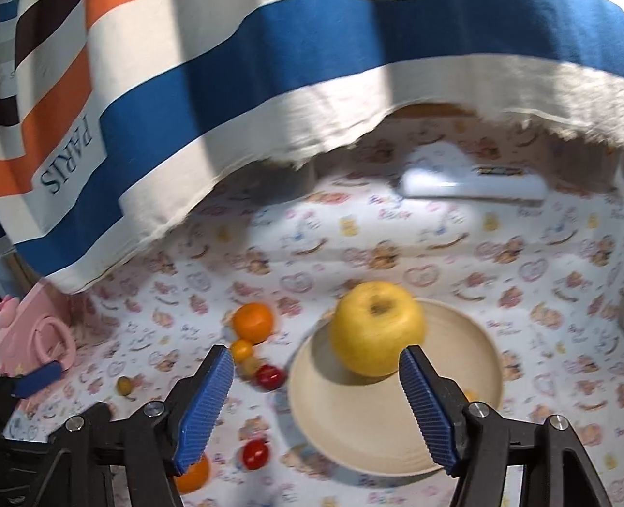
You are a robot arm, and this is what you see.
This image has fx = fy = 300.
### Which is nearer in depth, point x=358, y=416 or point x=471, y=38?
Point x=471, y=38

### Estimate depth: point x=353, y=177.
0.324 m

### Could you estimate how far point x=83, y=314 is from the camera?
0.448 m

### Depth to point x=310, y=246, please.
0.289 m

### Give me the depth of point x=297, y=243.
0.290 m

